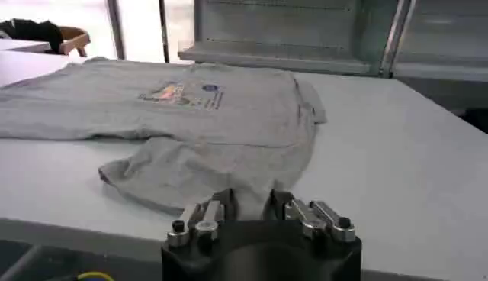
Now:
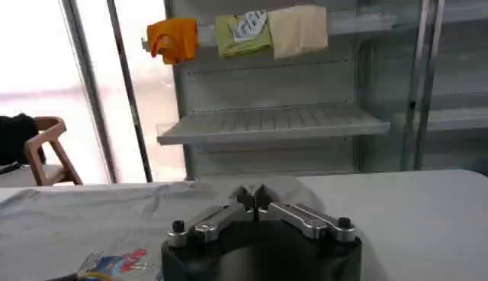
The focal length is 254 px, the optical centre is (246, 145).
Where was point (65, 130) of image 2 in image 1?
[89, 41]
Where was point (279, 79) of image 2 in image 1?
[287, 19]
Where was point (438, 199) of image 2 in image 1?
[366, 85]
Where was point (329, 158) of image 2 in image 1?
hidden
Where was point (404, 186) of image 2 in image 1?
[351, 80]
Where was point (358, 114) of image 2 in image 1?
[348, 57]
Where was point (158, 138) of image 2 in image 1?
[179, 53]
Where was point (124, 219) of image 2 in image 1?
[175, 74]
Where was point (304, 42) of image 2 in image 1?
out of view
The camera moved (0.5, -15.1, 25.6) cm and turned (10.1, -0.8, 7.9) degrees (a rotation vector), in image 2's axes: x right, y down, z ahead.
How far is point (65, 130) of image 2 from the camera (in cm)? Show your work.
Same point in image 1: (89, 41)
Lens distortion: small
Corrected for the turn = (89, 41) rotated by (-10.1, 0.8, -7.9) degrees = (92, 111)
Shift in x = 92 - 65 = 27 px
Pixels from centre = 92 - 246 = -154 px
Depth = (focal length * move right - pixels from centre * move ahead) / shift = (254 * 0.5 - (-154) * 25.6) / 27 = (127 - (-3942.4)) / 27 = 4069.4 / 27 = 150.7 cm
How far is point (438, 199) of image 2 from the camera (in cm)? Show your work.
Same point in image 1: (366, 85)
Lens distortion: small
Corrected for the turn = (366, 85) rotated by (-10.1, 0.8, -7.9) degrees = (360, 115)
Shift in y = 115 - 199 = -84 px
Pixels from centre = 115 - 145 = -30 px
Depth = (focal length * move down - pixels from centre * move ahead) / shift = (254 * (-15.1) - (-30) * 25.6) / (-84) = (-3835.4 - (-768)) / (-84) = -3067.4 / (-84) = 36.5 cm
